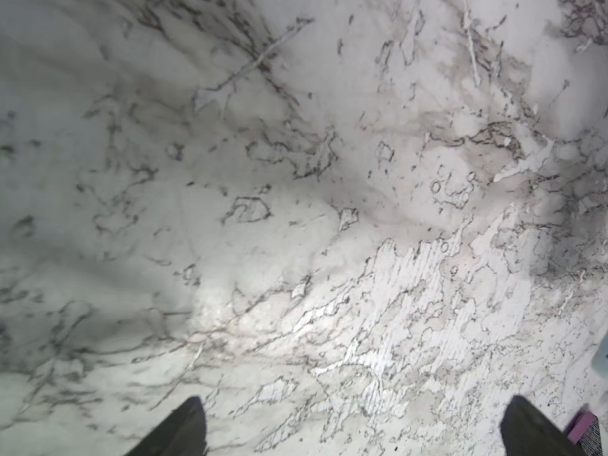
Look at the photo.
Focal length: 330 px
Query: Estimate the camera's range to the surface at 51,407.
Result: 114 millimetres from the camera.
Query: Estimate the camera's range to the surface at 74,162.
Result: 98 millimetres from the camera.
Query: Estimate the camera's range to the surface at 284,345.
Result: 139 millimetres from the camera.
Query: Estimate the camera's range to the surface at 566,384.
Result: 255 millimetres from the camera.
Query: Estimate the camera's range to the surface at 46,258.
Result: 102 millimetres from the camera.
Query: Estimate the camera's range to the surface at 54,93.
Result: 93 millimetres from the camera.
